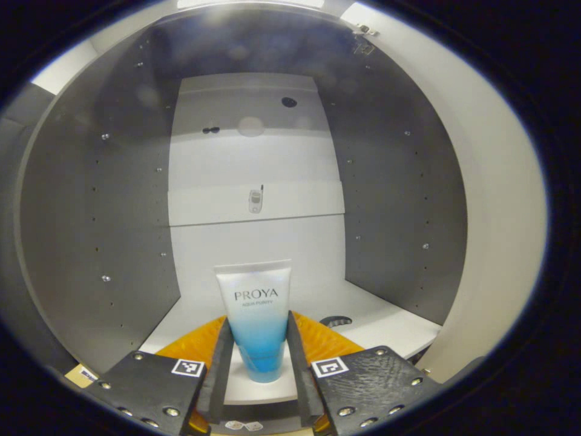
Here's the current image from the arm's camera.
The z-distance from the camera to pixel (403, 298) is 23.5 centimeters.
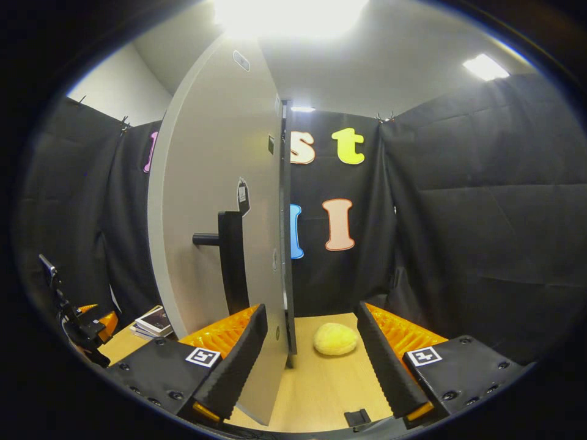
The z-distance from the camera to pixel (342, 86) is 112.1 centimeters.
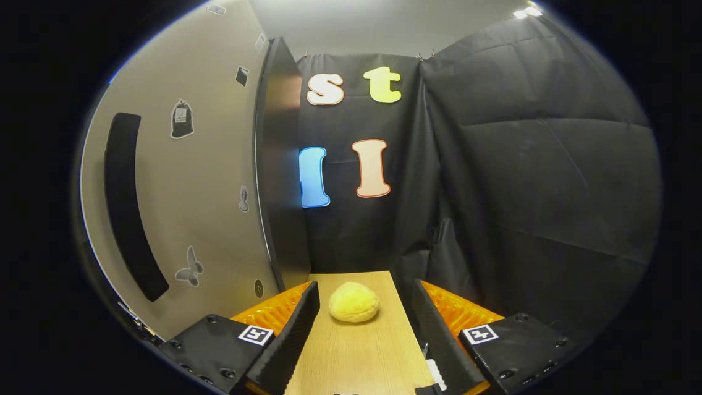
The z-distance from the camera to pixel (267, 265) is 36.8 centimeters.
